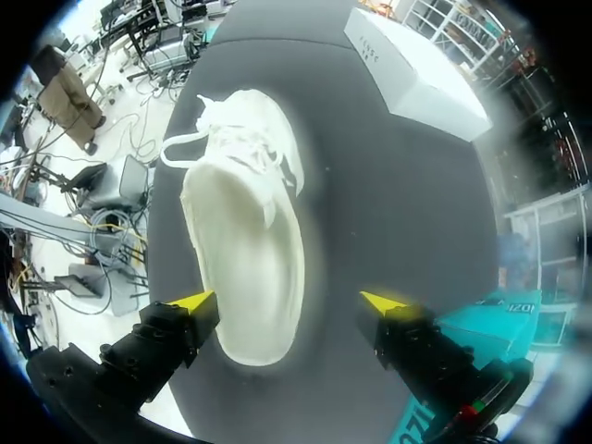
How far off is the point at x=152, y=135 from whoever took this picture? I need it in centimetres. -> 101.0 cm
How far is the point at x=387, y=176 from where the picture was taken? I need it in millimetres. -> 255 mm
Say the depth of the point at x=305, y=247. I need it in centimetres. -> 22.4 cm
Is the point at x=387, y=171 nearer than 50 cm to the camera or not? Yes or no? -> yes
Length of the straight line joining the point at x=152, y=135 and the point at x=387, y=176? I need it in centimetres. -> 145.0 cm
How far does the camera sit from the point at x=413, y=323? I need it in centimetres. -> 6.4 cm
